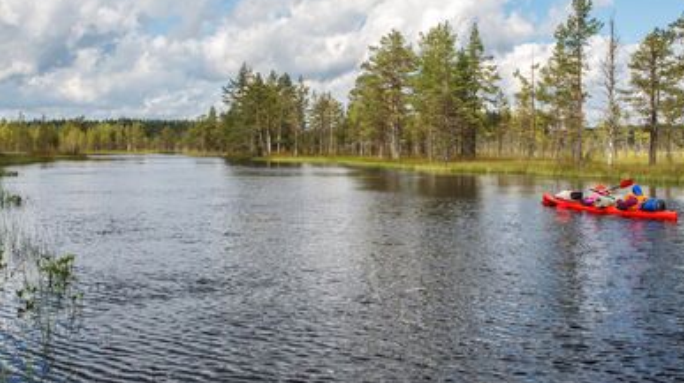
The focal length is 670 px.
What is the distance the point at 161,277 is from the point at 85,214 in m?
19.6

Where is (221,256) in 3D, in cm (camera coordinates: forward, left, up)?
(2468, 426, -236)

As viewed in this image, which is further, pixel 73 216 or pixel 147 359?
pixel 73 216

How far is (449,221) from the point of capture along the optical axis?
33815 mm

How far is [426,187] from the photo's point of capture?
57169mm

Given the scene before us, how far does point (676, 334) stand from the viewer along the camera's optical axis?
13.8 meters

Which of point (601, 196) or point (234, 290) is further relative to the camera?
point (601, 196)

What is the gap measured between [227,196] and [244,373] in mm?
39685

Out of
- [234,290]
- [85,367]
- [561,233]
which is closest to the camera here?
[85,367]

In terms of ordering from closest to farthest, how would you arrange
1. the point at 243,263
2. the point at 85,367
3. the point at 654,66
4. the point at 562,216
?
1. the point at 85,367
2. the point at 243,263
3. the point at 562,216
4. the point at 654,66

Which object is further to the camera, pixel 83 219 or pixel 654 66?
pixel 654 66

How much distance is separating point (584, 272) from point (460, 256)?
15.6ft

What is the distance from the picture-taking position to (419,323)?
49.8ft

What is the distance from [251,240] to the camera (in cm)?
2850

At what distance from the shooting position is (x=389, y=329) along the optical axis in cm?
1476

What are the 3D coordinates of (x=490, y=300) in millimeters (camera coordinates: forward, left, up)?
(17211, -3867, -2850)

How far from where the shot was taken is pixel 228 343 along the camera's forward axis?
13.9 meters

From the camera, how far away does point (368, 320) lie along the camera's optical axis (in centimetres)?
1552

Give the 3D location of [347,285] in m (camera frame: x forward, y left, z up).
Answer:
(19.50, -0.18, -2.71)

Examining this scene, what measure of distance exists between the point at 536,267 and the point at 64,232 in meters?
20.7

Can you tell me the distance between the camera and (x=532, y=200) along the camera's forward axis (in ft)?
147

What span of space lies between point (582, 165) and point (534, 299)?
192ft

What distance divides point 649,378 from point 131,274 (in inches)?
610
